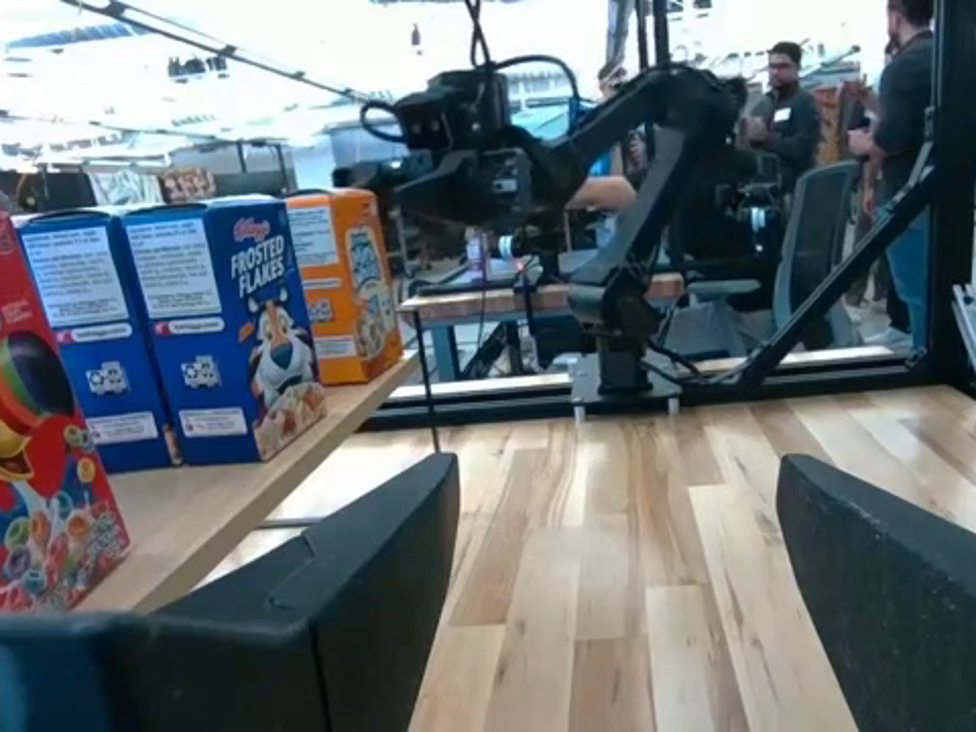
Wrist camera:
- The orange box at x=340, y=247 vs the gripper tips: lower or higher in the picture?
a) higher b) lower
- a
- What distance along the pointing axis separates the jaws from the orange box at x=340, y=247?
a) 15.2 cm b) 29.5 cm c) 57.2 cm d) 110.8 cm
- b
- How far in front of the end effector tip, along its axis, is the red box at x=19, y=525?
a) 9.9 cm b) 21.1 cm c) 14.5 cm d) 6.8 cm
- d
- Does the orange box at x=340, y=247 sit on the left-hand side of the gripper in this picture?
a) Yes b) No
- a
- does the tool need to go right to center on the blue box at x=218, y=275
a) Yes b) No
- b
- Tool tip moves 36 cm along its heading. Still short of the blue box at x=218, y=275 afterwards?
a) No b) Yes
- a
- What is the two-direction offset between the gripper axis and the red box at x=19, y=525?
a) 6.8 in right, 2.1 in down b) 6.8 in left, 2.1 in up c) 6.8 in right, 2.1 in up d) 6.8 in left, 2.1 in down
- d
